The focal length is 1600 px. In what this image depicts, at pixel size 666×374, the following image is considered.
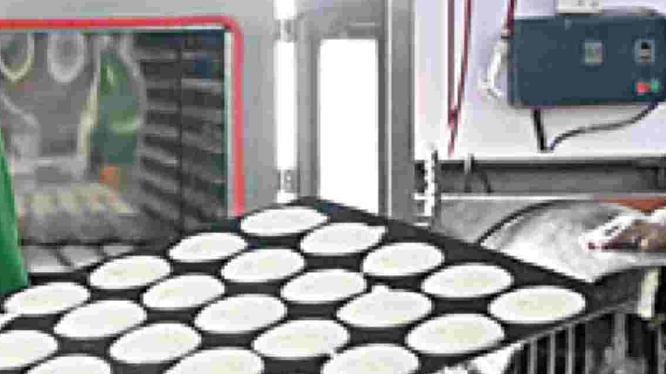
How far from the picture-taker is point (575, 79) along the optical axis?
4877mm

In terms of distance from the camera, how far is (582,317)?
4.74 feet

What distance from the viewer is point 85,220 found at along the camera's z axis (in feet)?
10.6

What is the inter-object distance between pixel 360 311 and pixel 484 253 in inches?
5.5

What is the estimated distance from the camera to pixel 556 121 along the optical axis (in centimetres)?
502

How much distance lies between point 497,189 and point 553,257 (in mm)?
1358

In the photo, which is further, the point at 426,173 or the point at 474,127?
the point at 474,127

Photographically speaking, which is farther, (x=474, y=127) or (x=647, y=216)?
(x=474, y=127)

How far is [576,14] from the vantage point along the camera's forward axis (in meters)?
4.92

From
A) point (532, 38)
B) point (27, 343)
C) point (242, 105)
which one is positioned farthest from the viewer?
point (532, 38)

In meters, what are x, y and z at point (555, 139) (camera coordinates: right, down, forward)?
(0.70, -0.15, 5.02)

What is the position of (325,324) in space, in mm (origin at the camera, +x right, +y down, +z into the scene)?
(-7, 137, 1585)

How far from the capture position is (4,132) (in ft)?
10.4

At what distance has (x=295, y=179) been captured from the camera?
10.6 feet

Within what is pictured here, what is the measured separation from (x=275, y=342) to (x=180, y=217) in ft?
5.29

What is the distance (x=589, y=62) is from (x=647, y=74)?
18 centimetres

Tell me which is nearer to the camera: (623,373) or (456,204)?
(623,373)

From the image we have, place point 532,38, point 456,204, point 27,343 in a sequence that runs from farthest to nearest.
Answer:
point 532,38 > point 456,204 > point 27,343

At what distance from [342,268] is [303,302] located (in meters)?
0.07

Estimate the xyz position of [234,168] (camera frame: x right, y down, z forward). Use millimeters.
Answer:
(-191, -35, 3079)

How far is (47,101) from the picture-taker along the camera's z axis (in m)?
3.18

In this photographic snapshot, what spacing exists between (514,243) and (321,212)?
5.67 feet

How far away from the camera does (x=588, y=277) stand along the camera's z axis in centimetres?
306
